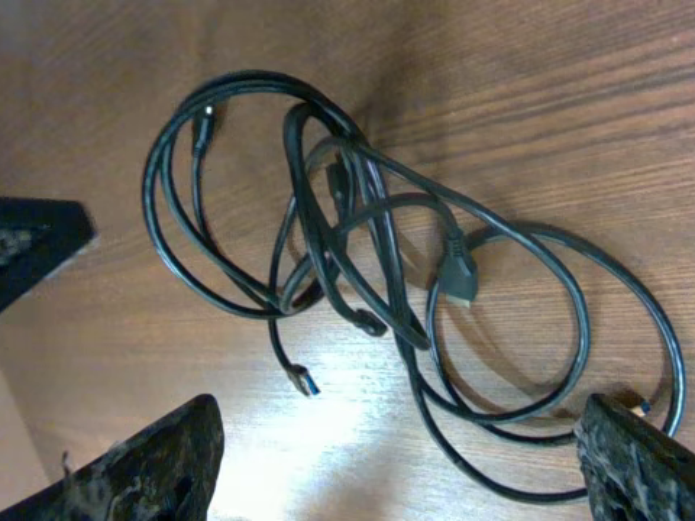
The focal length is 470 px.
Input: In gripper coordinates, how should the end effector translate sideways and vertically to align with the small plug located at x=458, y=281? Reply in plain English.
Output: It's 3.2 cm to the right and 4.7 cm down.
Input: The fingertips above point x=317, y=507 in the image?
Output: Yes.
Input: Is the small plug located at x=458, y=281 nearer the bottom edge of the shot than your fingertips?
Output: No.
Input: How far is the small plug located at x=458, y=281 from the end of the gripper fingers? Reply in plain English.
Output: I estimate 16.7 cm.
